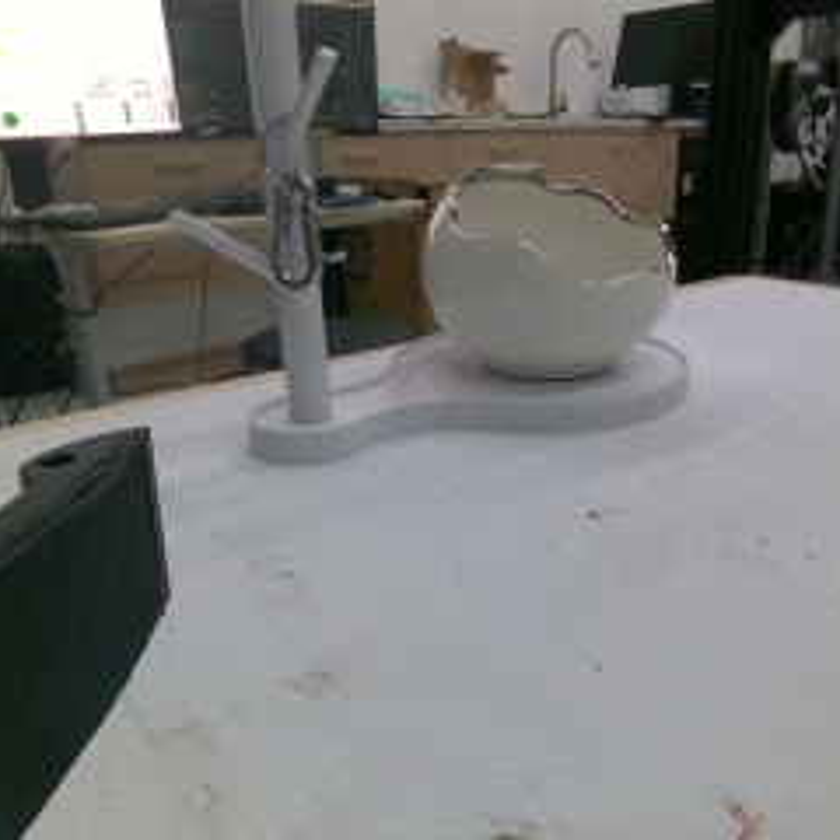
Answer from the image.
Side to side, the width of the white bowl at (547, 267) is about 4.8 inches.
